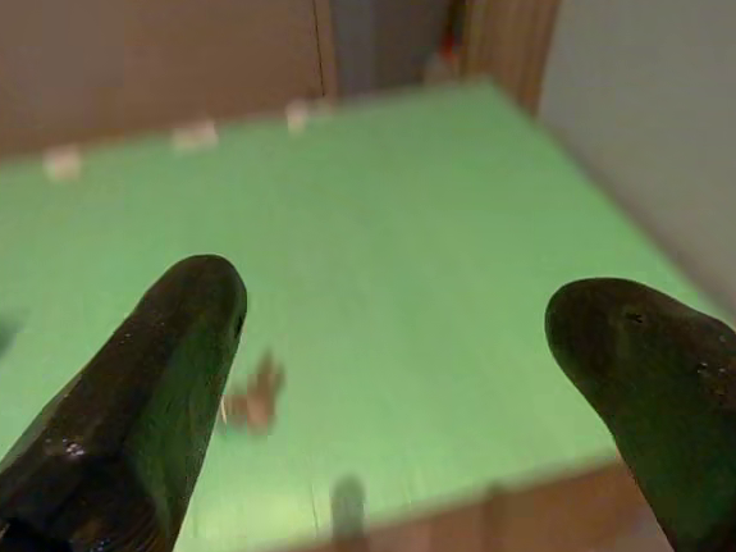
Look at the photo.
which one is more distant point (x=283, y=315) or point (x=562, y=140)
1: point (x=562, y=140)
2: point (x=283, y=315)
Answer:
1
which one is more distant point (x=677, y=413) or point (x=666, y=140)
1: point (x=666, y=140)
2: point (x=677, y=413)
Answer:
1
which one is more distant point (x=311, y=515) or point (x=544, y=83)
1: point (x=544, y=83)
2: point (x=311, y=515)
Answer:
1
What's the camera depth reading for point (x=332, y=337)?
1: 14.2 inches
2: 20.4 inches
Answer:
1
